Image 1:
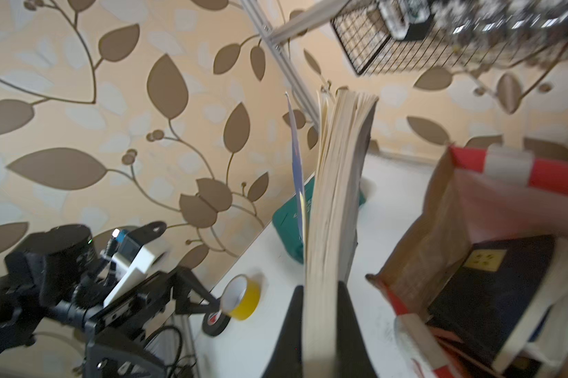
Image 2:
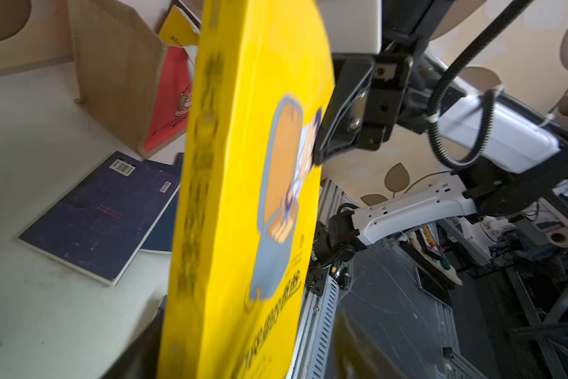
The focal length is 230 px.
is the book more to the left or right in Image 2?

left

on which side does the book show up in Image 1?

right

